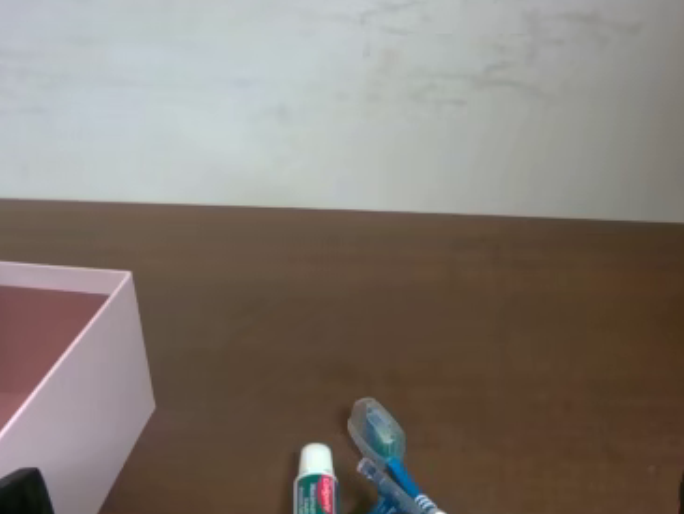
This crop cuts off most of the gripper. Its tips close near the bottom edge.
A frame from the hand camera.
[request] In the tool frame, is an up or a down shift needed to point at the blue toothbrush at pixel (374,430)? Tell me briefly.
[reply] The gripper should go down.
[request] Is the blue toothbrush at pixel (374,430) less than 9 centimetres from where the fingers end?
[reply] no
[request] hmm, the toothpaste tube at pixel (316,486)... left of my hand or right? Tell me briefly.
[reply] Hmm, left.
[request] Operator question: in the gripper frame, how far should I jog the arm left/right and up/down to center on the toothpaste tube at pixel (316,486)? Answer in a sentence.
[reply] Move the gripper 1.3 centimetres to the left and 13.3 centimetres down.
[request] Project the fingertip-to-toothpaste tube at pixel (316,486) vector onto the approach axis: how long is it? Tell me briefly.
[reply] Around 14.3 centimetres to go.
